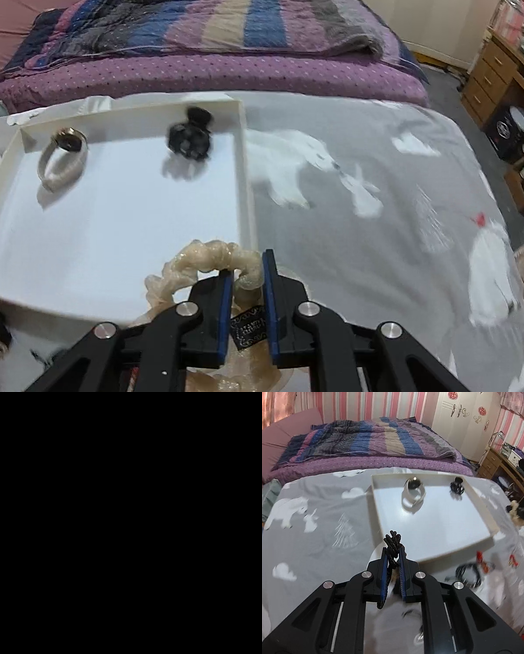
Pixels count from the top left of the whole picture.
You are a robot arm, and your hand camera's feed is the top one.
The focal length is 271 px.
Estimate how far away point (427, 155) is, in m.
0.304
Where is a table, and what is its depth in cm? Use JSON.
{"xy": [398, 232], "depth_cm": 24.3}
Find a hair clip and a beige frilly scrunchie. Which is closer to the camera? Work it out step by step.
Hair clip: pixel (188, 141), depth ≈ 27.3 cm
Beige frilly scrunchie: pixel (201, 258), depth ≈ 10.0 cm
Compare the depths: 10.0 < 27.3
Closer: beige frilly scrunchie
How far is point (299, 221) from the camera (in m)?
0.252
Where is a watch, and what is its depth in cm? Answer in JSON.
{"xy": [63, 159], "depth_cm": 29.2}
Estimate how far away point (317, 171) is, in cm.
28.2
